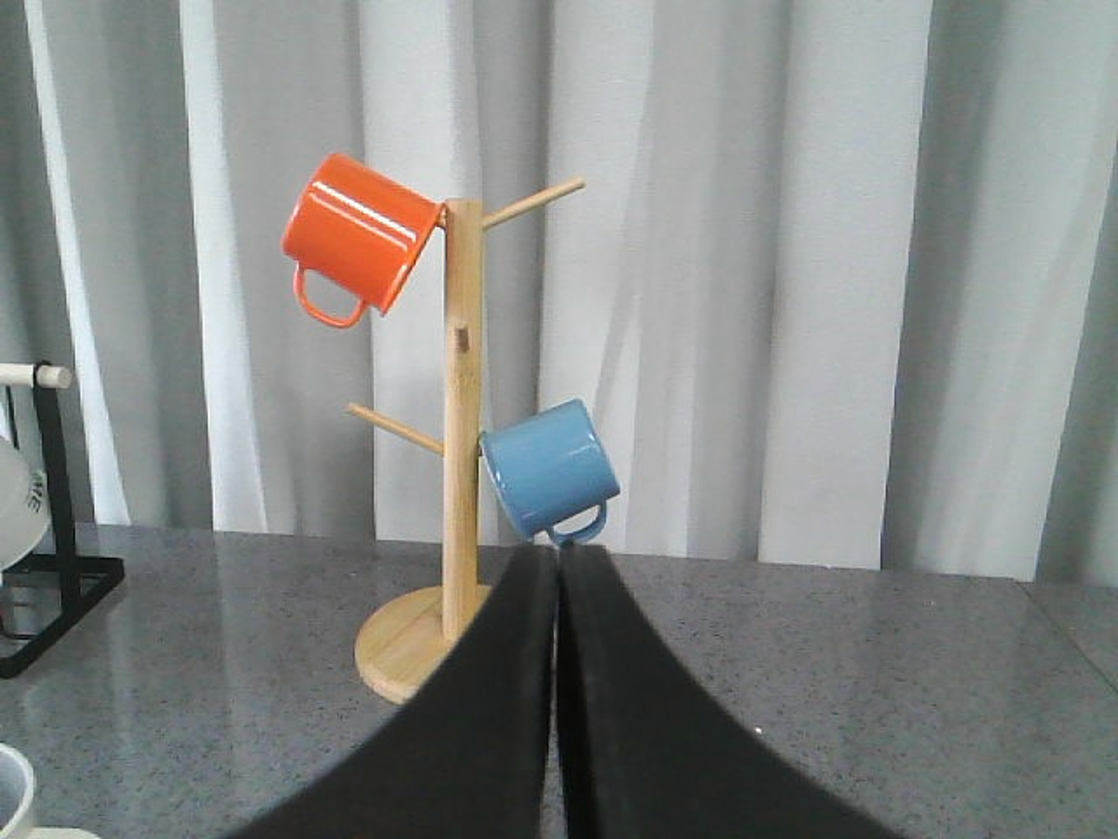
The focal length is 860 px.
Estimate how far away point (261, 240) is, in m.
0.641
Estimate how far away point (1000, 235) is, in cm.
60.8
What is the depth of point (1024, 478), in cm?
66.8
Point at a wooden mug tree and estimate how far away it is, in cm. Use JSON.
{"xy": [413, 630], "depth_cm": 56.9}
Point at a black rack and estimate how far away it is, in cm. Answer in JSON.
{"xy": [72, 581], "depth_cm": 58.2}
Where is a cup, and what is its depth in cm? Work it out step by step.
Pixel: (358, 228)
Opposite edges: (291, 217), (407, 276)
Span in the image = √((407 − 291)² + (276 − 217)²) = 130 px
Physical span ≈ 6.6 cm
Depth = focal length × physical span ÷ span in the image = 860 × 6.6 ÷ 130 = 43.7 cm
